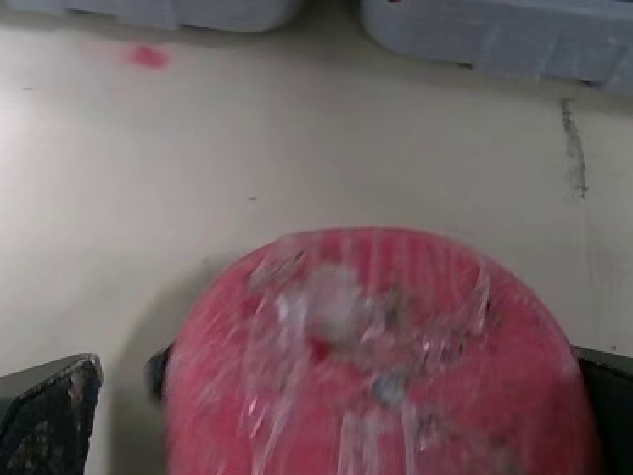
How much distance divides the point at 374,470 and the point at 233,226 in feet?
0.189

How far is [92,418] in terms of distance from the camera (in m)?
0.095

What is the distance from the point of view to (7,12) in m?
0.148

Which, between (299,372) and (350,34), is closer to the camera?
(299,372)

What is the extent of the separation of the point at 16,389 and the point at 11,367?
1.29 inches

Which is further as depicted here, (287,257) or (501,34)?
(501,34)

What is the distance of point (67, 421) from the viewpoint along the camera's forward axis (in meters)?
0.080

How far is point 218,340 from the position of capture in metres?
0.090

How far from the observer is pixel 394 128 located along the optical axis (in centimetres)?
13.8

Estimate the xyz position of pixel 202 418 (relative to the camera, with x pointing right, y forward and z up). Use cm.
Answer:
(-1.4, 8.3, -2.3)

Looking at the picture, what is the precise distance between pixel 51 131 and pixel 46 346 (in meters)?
0.047

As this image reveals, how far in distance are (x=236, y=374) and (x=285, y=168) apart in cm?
5.4

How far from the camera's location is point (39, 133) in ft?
0.429

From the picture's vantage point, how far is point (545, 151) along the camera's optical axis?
0.459ft

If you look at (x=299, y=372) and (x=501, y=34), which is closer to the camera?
(x=299, y=372)

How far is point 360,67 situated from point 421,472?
94 millimetres

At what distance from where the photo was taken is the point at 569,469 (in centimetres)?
8.1

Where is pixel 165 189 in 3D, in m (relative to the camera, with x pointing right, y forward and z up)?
(-0.028, 0.126, 0.009)

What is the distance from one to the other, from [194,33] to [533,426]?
0.352ft

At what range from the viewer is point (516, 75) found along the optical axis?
0.470ft

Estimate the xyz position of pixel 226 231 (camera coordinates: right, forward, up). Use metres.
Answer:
(-0.016, 0.121, 0.001)
